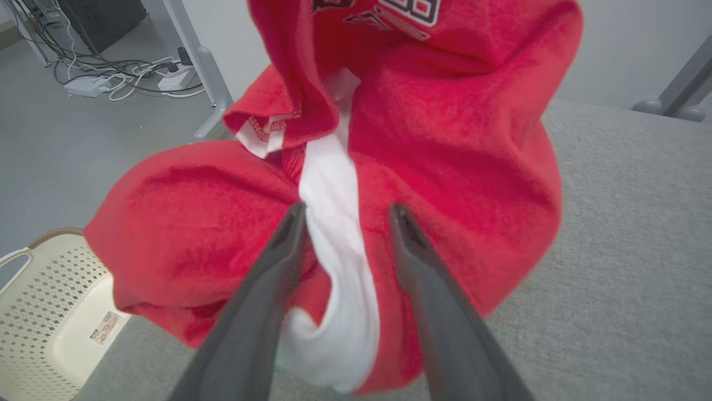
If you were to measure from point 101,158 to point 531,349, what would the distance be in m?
1.21

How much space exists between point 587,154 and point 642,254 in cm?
8.9

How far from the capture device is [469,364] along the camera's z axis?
5.6 centimetres

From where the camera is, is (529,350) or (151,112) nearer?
(529,350)

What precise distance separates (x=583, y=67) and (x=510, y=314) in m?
0.50

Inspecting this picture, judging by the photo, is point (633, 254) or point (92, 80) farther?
point (92, 80)

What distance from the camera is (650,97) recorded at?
0.43m

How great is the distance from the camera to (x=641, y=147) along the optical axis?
21.2 cm

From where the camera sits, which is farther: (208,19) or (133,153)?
(133,153)

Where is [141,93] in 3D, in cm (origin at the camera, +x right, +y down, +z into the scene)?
(-86.4, -39.7, 106.1)

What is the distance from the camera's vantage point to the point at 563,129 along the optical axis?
0.764ft

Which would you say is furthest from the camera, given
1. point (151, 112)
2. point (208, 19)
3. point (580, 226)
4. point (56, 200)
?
point (151, 112)

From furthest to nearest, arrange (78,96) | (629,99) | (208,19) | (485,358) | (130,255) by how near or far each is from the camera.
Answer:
1. (78,96)
2. (208,19)
3. (629,99)
4. (130,255)
5. (485,358)

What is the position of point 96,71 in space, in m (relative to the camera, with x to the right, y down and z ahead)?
(-1.168, -0.545, 1.161)

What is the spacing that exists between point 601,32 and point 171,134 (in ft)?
3.71

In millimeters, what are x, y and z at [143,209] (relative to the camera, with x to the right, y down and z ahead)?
(-98, 8, 122)

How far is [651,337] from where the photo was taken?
123mm

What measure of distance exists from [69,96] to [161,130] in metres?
0.67

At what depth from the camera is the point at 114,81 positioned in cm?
113.2

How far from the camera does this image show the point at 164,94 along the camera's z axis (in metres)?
1.02

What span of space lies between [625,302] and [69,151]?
1410mm

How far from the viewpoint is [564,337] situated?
0.13 meters

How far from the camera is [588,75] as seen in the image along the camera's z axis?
1.455 ft
